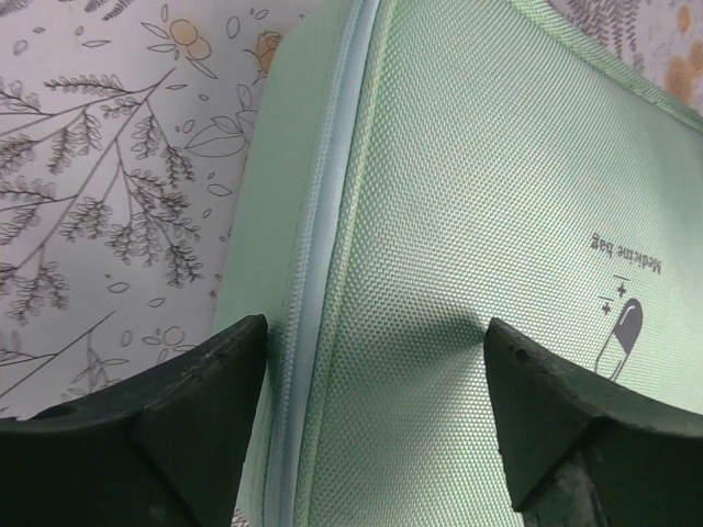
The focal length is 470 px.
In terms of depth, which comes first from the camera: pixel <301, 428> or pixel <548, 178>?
pixel <301, 428>

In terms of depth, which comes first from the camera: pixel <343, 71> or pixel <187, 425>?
pixel <187, 425>

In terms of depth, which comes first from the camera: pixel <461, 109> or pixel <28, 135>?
pixel <461, 109>

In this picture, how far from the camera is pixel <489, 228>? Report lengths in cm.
15.1

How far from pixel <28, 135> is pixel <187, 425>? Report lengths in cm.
14.0

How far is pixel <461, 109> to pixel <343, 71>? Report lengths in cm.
4.0

